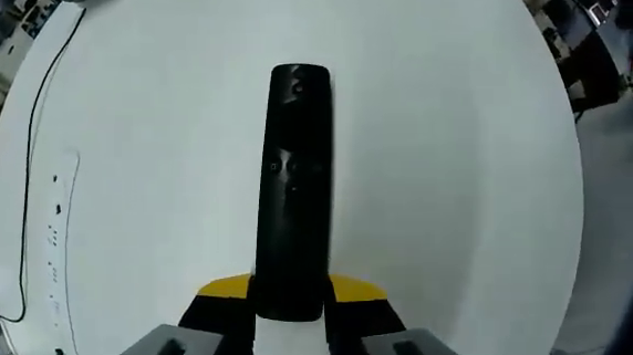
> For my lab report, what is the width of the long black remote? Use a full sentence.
The span of the long black remote from edge to edge is 1.4 inches.
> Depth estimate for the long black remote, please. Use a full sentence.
The camera is separated from the long black remote by 3.9 inches.
